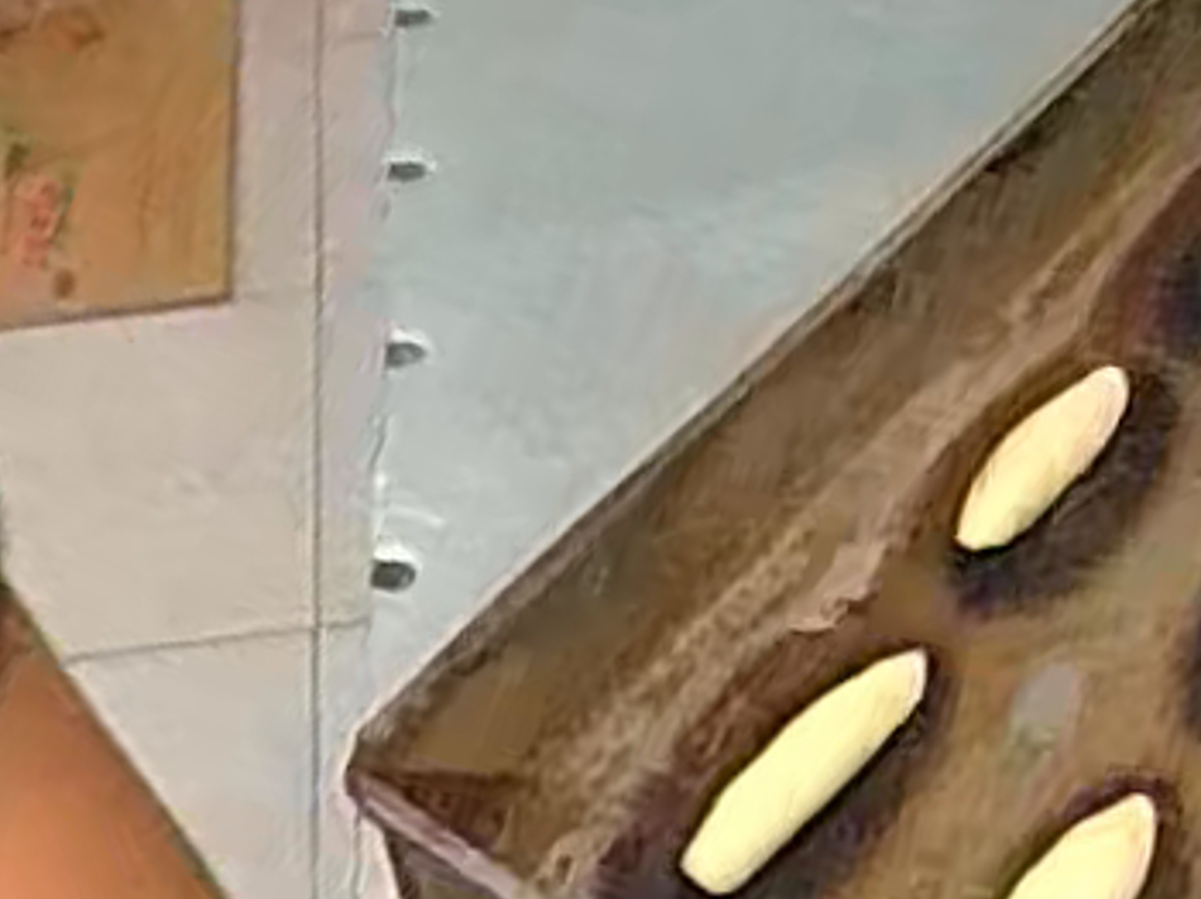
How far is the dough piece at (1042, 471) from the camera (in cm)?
53.5
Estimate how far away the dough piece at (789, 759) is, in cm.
46.5
